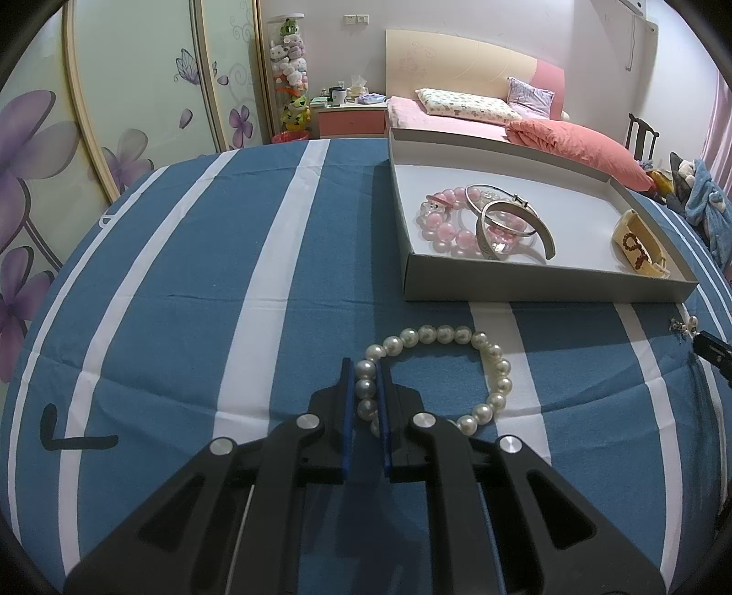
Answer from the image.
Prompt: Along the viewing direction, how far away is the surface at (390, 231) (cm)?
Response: 20cm.

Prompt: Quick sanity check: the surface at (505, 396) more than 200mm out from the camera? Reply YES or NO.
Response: NO.

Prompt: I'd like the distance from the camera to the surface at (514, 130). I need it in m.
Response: 1.15m.

